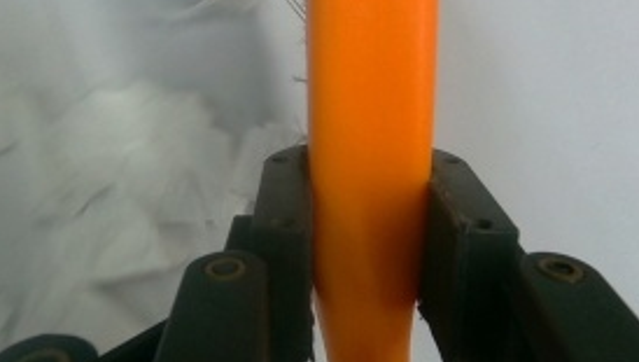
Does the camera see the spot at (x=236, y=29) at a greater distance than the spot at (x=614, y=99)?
No
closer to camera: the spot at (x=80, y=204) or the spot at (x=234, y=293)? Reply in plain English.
The spot at (x=234, y=293) is nearer.
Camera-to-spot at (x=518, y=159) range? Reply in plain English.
The depth is 22.2 cm.
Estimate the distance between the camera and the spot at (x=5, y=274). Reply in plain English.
16.9 cm from the camera.
